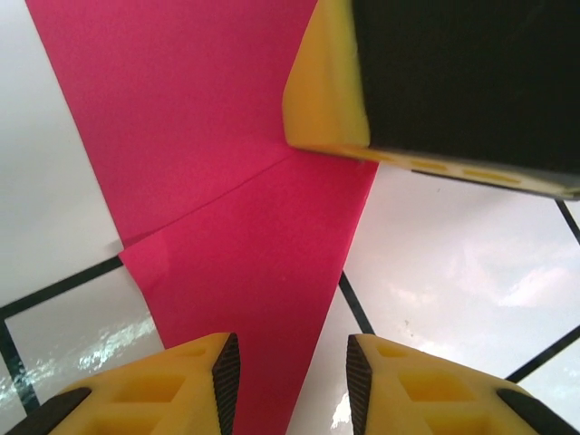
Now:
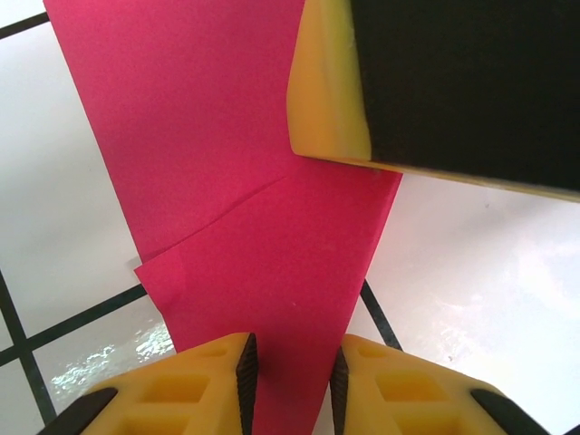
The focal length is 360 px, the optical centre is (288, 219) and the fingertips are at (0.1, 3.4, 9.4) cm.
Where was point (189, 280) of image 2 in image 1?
[174, 263]
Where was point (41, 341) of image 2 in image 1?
[14, 309]
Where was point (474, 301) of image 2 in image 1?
[432, 286]
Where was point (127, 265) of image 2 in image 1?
[107, 249]
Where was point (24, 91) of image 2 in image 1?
out of view
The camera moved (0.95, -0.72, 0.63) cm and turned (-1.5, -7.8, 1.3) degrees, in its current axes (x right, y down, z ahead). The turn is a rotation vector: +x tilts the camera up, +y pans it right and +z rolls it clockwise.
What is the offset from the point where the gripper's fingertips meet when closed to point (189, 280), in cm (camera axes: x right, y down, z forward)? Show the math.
In image 1: (174, 263)
Lens distortion: small
Corrected for the turn = (174, 263) rotated by (1.5, 7.8, -1.3) degrees = (227, 254)
Parallax in x = 227 - 189 = 38 px
Pixels from centre = 227 - 288 = -61 px
Depth = (focal length * move right - pixels from centre * move ahead) / parallax = (360 * 0.95 - (-61) * 0.63) / 38 = (342 - (-38.43)) / 38 = 380.43 / 38 = 10.0 cm
Right of the camera = (x - centre x) * depth / focal length = (189 - 288) * 10.0 / 360 = -2.8 cm
Down from the camera = (y - centre y) * depth / focal length = (280 - 219) * 10.0 / 360 = 1.7 cm
From the fingertips = (right, down, depth) - fingertips = (-2.8, 1.7, 10.0) - (0.1, 3.4, 9.4) = (-2.9, -1.7, 0.6) cm
Is that point where the fingertips would close? maybe
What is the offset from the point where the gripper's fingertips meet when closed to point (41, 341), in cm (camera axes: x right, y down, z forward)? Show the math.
In image 1: (14, 309)
Lens distortion: small
Corrected for the turn = (14, 309) rotated by (1.5, 7.8, -1.3) degrees = (88, 297)
Parallax in x = 88 - 41 = 47 px
Pixels from centre = 88 - 288 = -200 px
Depth = (focal length * move right - pixels from centre * move ahead) / parallax = (360 * 0.95 - (-200) * 0.63) / 47 = (342 - (-126)) / 47 = 468 / 47 = 10.0 cm
Right of the camera = (x - centre x) * depth / focal length = (41 - 288) * 10.0 / 360 = -6.9 cm
Down from the camera = (y - centre y) * depth / focal length = (341 - 219) * 10.0 / 360 = 3.4 cm
From the fingertips = (right, down, depth) - fingertips = (-6.9, 3.4, 10.0) - (0.1, 3.4, 9.4) = (-7.0, 0.0, 0.6) cm
Is that point where the fingertips would close? no
